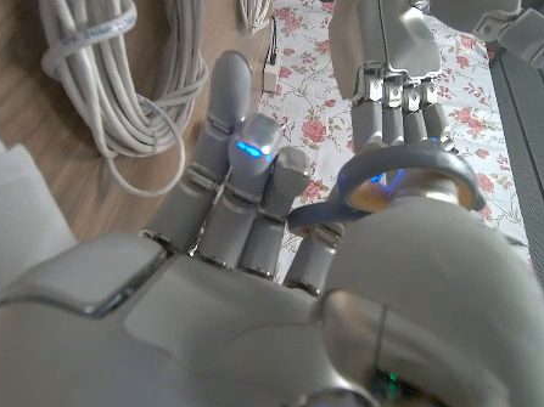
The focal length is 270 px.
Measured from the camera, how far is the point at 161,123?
21.3cm

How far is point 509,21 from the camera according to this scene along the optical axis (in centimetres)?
18.4

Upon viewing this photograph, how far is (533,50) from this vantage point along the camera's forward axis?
7.10 inches

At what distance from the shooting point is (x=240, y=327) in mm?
62

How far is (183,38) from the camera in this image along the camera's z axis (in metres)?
0.24

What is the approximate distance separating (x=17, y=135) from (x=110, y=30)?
0.07m

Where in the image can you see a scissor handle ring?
[409, 180]

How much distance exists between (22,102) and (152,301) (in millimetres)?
134

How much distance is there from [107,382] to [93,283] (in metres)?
0.02

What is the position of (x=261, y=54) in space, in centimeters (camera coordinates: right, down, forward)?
(-3.1, -39.9, 79.0)

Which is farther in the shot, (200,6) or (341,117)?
(341,117)

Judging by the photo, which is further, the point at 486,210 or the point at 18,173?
the point at 486,210

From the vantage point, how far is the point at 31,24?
0.13 meters

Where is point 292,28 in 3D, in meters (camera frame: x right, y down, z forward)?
(0.080, -0.613, 1.036)

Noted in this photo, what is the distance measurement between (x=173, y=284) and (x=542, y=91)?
90.97 inches

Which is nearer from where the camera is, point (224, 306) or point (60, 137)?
point (224, 306)

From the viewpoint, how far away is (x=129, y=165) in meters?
0.23

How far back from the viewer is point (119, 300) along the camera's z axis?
62mm
